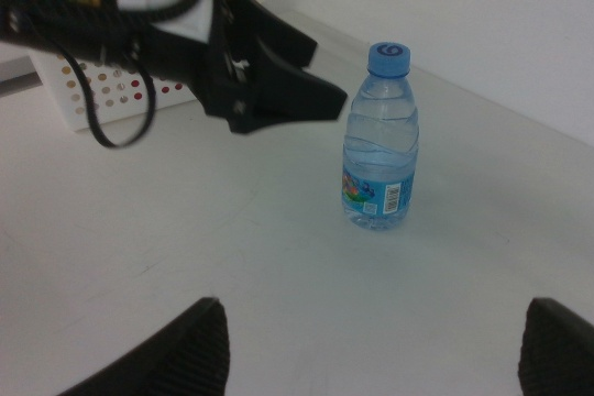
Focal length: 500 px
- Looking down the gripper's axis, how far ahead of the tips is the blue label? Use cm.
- Estimated 29.3cm.
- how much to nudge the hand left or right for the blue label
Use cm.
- Just about 1.5cm to the right.
